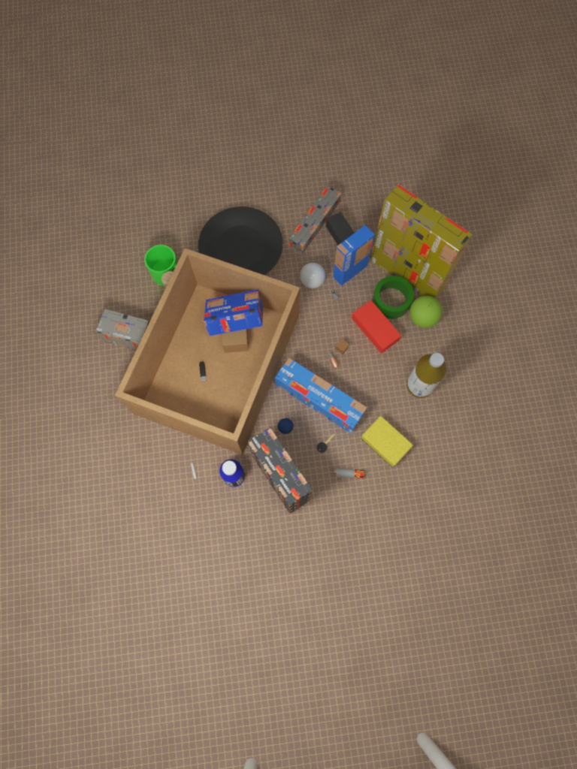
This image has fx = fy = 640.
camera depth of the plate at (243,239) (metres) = 1.75
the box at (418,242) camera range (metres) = 1.51
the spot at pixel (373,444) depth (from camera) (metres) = 1.55
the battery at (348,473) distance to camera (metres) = 1.55
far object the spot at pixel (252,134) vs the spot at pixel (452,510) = spot at pixel (252,134)
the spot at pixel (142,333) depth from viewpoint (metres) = 1.60
